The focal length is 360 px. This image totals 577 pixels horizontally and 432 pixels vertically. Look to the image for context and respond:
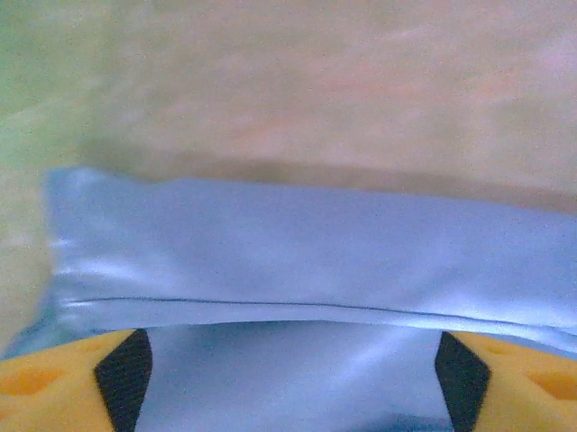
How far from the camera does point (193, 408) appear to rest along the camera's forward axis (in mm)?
186

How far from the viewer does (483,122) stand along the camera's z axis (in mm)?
201

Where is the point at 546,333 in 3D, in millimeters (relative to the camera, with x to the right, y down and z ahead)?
(155, 71, 211)

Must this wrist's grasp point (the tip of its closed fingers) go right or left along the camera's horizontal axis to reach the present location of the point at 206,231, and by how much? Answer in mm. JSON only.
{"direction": "left", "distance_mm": 42}

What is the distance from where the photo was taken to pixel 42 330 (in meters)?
0.18

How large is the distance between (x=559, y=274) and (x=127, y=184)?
242mm

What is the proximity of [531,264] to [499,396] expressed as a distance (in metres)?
0.16

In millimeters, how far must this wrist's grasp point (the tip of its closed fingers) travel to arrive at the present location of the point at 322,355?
110

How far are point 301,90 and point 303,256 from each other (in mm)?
88

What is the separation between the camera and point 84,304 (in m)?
0.17

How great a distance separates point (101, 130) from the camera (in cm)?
18.1

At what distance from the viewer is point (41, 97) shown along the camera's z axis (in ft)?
0.58

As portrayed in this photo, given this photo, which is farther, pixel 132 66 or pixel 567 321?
pixel 567 321

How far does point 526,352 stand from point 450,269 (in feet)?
0.41

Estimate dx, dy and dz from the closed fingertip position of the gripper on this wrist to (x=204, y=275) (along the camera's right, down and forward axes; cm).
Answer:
(-4.3, 0.0, 8.2)

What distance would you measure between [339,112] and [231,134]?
6.0 centimetres

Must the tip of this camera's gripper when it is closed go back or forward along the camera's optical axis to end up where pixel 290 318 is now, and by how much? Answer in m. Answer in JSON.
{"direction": "forward", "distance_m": 0.090}

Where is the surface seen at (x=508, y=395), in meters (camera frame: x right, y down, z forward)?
(0.041, 0.033, 0.065)

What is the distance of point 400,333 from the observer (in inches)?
7.81

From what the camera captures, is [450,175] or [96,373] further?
[450,175]

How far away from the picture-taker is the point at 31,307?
0.618 feet

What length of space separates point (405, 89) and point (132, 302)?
179mm

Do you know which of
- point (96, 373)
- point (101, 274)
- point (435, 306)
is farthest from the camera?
point (435, 306)

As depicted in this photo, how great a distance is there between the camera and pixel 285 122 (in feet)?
0.62

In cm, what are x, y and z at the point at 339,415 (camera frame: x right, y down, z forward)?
(2.9, 11.3, 19.9)

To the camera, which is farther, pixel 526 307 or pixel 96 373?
pixel 526 307

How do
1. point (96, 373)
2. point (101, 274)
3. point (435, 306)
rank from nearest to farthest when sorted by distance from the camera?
point (96, 373) < point (101, 274) < point (435, 306)
